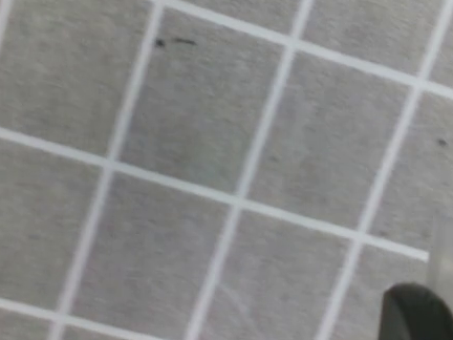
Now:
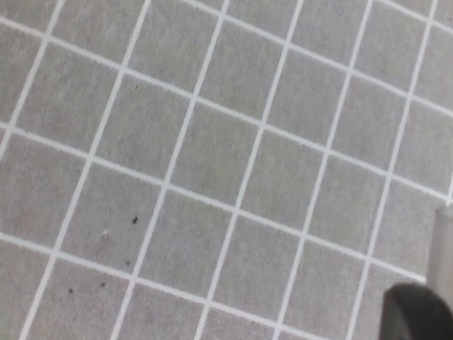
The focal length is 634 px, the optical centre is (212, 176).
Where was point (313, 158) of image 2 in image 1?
out of view
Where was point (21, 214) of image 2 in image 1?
[365, 20]
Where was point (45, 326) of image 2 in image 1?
[402, 195]
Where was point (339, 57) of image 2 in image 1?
out of view
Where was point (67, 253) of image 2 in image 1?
[436, 82]
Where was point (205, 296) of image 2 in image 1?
out of view
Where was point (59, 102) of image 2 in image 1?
out of view
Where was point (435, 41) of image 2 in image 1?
out of view
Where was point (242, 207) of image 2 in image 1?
out of view
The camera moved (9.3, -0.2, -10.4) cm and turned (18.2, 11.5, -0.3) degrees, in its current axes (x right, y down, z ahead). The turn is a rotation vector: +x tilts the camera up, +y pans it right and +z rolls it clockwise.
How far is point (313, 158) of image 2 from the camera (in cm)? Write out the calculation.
Same point in image 1: out of view, so can't triangulate
Depth by eye ≈ 33.8 cm
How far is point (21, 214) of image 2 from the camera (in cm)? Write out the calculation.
Same point in image 1: (365, 20)
Lens distortion: small
With the camera's turn undone = (365, 20) rotated by (-18.2, -11.5, 0.3) degrees = (232, 227)
Shift in x = 232 - 21 = 211 px
Pixels from centre = 232 - 212 = 20 px
Depth = (focal length · move right - pixels from centre · move ahead) / shift = (634 · 9.3 - 20 · (-10.4)) / 211 = (5896.2 - (-208)) / 211 = 6104.2 / 211 = 28.9 cm
